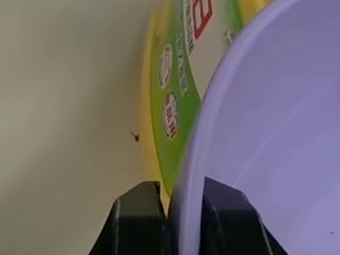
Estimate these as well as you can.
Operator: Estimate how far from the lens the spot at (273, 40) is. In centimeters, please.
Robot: 9.8 cm
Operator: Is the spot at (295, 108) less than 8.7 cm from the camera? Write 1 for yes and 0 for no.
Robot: 0
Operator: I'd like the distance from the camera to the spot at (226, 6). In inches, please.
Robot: 7.1 in
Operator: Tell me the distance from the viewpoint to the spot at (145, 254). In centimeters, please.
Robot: 6.7 cm
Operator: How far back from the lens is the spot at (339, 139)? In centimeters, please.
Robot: 13.4 cm
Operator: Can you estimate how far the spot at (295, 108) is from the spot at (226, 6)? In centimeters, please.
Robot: 6.7 cm
